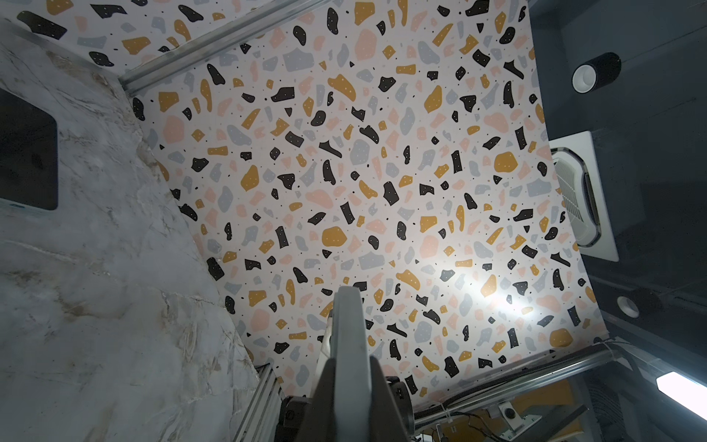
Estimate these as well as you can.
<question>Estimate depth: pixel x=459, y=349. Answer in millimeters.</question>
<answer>roughly 720mm</answer>
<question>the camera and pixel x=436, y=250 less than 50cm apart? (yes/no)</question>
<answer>no</answer>
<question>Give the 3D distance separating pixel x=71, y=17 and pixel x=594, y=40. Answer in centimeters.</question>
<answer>roughly 333.7cm</answer>
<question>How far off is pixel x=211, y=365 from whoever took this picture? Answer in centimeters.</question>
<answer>roughly 49.2cm</answer>
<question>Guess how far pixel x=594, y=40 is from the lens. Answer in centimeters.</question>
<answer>roughly 214.4cm</answer>
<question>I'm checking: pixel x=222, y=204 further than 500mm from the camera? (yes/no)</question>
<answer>yes</answer>
